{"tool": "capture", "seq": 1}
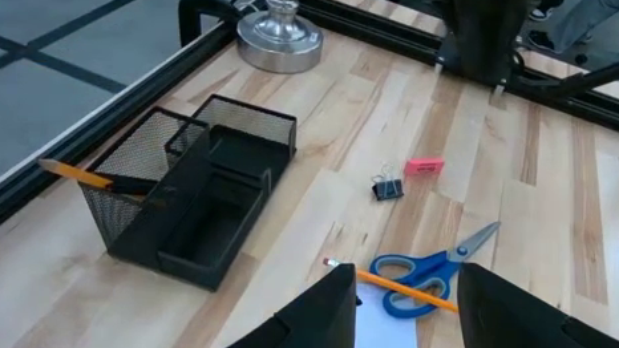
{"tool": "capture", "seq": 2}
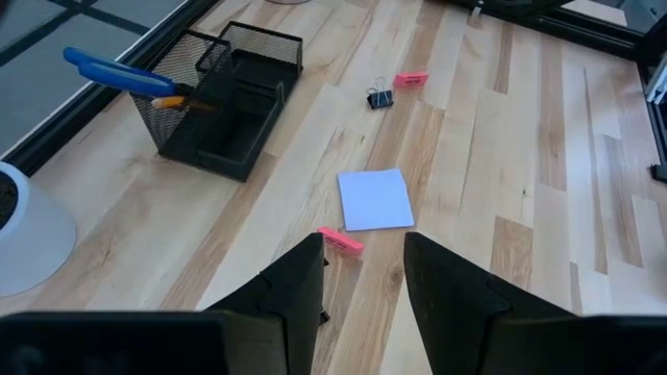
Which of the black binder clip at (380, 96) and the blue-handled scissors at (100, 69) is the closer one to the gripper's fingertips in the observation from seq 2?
The blue-handled scissors.
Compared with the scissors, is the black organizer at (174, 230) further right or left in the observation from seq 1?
Left.
